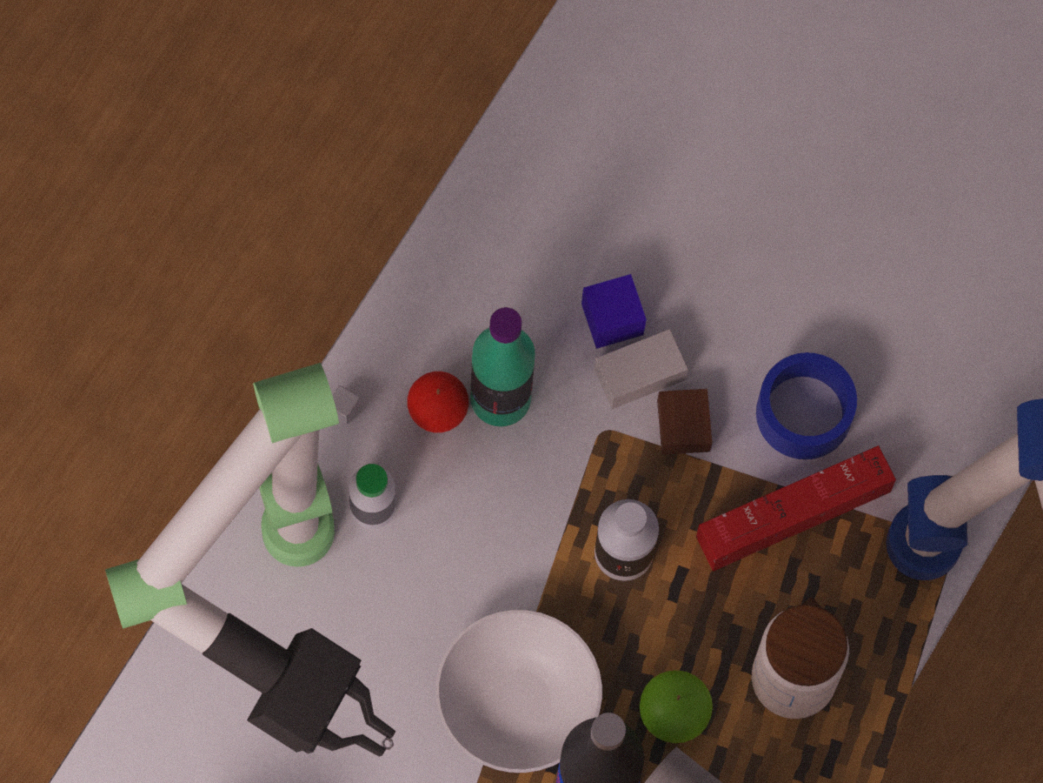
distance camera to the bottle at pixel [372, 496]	12.3 ft.
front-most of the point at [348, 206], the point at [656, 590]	The point at [656, 590].
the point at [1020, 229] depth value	12.9 ft.
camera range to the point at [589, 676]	12.3 ft.
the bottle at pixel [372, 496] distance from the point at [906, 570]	1.7 ft.
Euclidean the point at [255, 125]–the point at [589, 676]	4.3 ft.
